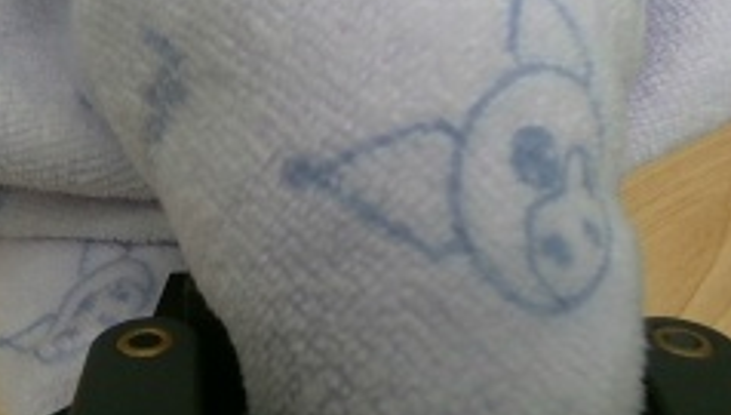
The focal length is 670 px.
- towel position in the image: (x=391, y=167)
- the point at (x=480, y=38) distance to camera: 2.4 inches.
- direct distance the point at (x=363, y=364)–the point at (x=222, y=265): 0.7 inches.
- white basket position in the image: Not in view.
